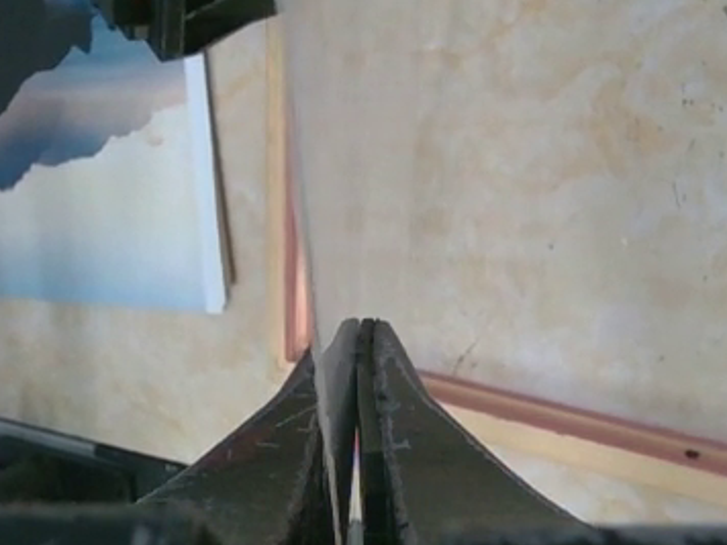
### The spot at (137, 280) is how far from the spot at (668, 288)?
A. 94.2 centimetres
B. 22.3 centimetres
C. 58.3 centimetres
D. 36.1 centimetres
D

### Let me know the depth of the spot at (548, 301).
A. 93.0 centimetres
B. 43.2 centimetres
B

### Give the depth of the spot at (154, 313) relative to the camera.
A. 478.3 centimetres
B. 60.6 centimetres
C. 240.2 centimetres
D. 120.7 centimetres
B

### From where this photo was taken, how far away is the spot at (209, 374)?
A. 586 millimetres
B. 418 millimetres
A

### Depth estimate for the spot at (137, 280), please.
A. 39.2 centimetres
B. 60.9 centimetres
B

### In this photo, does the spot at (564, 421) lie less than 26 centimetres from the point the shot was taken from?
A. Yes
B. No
B

